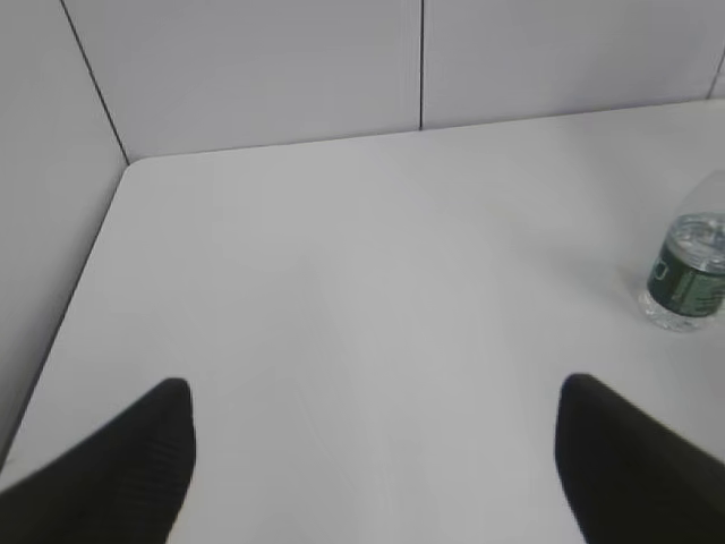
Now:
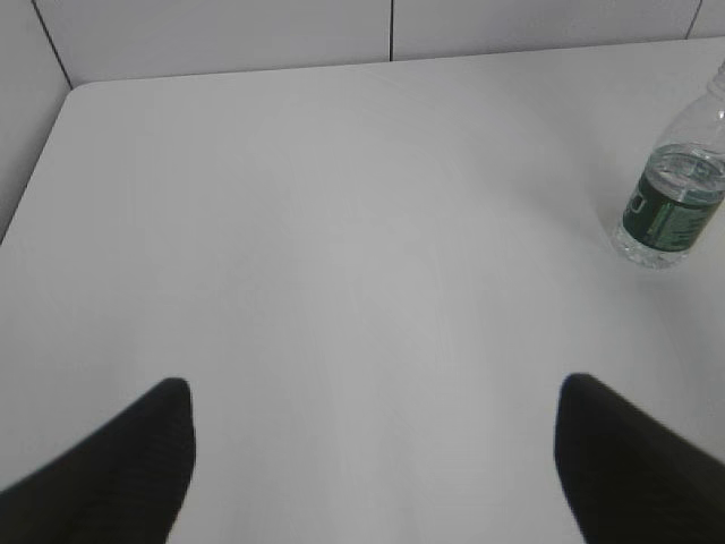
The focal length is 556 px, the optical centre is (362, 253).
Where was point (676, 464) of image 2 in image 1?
on the gripper
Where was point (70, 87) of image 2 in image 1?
[127, 163]
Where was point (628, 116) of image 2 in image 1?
[652, 179]
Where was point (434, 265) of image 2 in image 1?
[464, 330]
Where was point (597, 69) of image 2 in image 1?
[620, 133]
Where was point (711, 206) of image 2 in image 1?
out of view
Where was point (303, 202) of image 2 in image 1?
[339, 268]
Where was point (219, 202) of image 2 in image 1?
[261, 269]
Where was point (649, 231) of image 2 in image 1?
[673, 297]
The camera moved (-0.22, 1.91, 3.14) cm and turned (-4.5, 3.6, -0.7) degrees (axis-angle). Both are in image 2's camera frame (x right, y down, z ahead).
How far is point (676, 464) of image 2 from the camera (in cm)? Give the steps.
Match in image 1: it moves with the camera, so can't triangulate
Depth by eye ≈ 7.8 cm
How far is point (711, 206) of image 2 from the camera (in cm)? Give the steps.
Match in image 1: out of view, so can't triangulate
Depth by eye ≈ 40.7 cm
